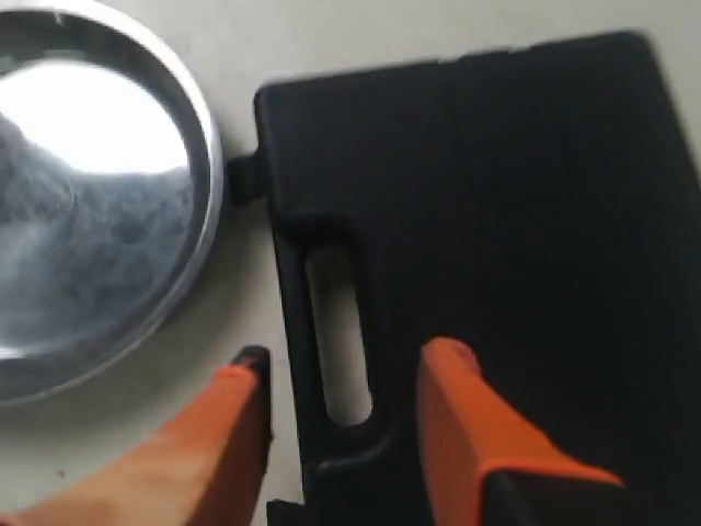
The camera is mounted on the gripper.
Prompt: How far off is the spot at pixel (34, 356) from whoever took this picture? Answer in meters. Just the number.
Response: 0.287

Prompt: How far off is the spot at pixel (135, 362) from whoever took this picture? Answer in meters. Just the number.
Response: 0.287

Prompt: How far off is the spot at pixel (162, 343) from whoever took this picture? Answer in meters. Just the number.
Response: 0.289

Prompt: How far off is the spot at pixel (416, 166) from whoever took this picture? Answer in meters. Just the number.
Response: 0.259

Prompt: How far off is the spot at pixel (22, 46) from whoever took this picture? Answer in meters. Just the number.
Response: 0.319

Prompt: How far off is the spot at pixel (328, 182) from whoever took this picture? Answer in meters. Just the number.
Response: 0.254

